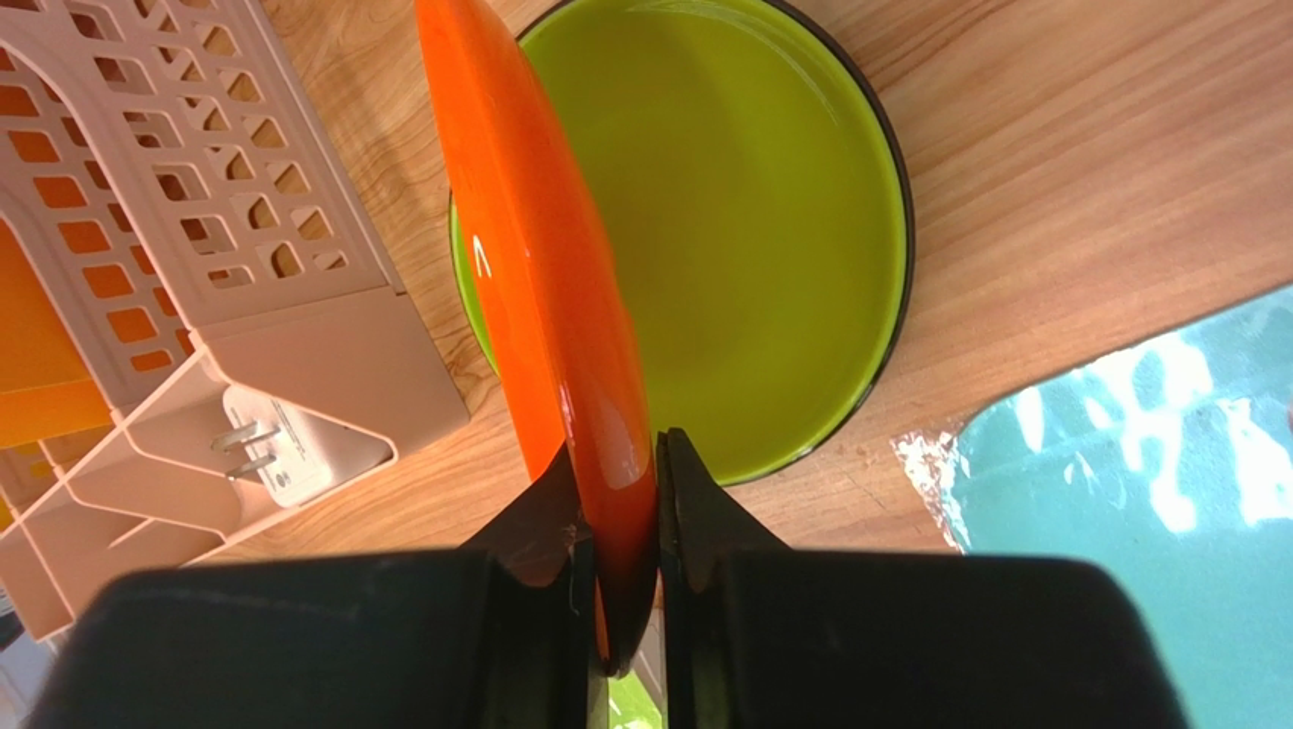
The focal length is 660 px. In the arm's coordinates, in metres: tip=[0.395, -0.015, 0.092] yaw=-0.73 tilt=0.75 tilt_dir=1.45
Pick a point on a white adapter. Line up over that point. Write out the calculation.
White adapter: at (307, 451)
Where the gripper would land: (734, 366)
Error right in the image ≈ -0.150 m
Error up in the image ≈ -0.042 m
Image right, in the arm's axes = (cos(yaw), sin(yaw)) = (cos(-0.73), sin(-0.73)) = (0.745, -0.667)
Image up, in the arm's axes = (-sin(yaw), cos(yaw)) = (0.667, 0.745)
Move = error right × image right + error up × image up = -0.150 × (0.745, -0.667) + (-0.042) × (0.667, 0.745) = (-0.140, 0.069) m
New position = tip + move = (0.395, -0.015) + (-0.140, 0.069) = (0.255, 0.054) m
Distance to move = √((-0.140)² + 0.069²) = 0.156 m
Already lined up (within 0.02 m)? 0.156 ≥ 0.02, so no
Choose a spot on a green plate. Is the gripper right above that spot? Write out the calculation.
Green plate: at (724, 122)
Where the gripper would land: (734, 366)
Error right in the image ≈ -0.005 m
Error up in the image ≈ 0.072 m
Image right, in the arm's axes = (cos(yaw), sin(yaw)) = (cos(-0.73), sin(-0.73)) = (0.745, -0.667)
Image up, in the arm's axes = (-sin(yaw), cos(yaw)) = (0.667, 0.745)
Move = error right × image right + error up × image up = -0.005 × (0.745, -0.667) + 0.072 × (0.667, 0.745) = (0.044, 0.057) m
New position = tip + move = (0.395, -0.015) + (0.044, 0.057) = (0.439, 0.042) m
Distance to move = √(0.044² + 0.057²) = 0.072 m
Lined up (within 0.02 m)? 0.072 ≥ 0.02, so no
